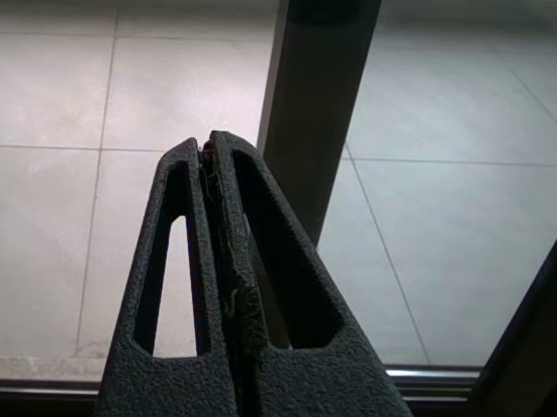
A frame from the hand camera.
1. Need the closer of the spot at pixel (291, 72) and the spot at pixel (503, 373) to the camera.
spot at pixel (291, 72)
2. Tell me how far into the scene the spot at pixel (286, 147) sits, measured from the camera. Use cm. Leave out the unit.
67.4
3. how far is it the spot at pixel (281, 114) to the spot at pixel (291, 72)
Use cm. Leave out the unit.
4.7
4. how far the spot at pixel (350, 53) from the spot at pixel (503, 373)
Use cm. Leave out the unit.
54.0
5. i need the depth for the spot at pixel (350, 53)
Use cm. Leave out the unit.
60.9
